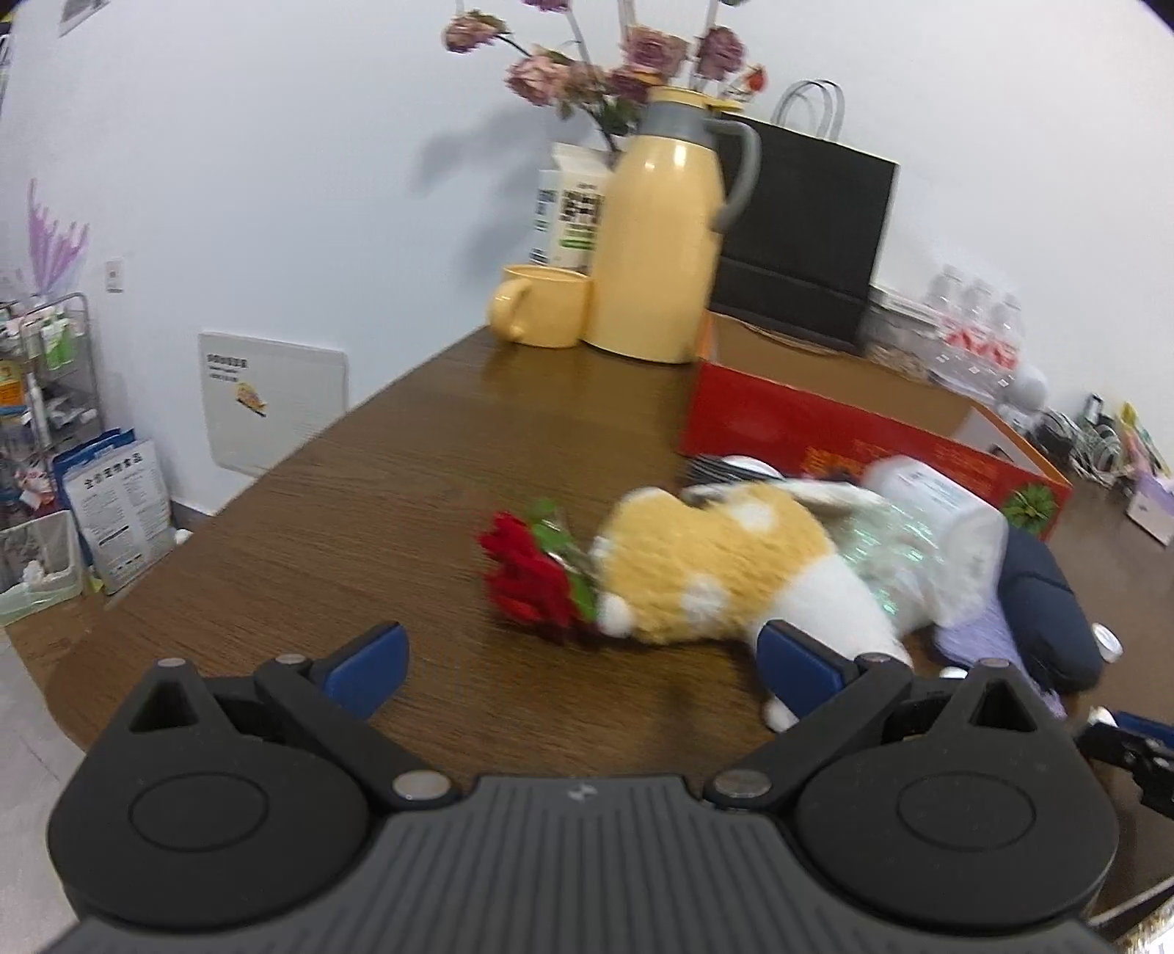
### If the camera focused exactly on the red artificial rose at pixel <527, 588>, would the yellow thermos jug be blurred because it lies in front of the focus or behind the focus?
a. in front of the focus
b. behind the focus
b. behind the focus

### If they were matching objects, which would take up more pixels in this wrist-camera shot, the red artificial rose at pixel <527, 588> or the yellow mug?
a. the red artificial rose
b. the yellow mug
a. the red artificial rose

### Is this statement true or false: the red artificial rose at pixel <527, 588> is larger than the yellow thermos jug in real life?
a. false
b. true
a. false

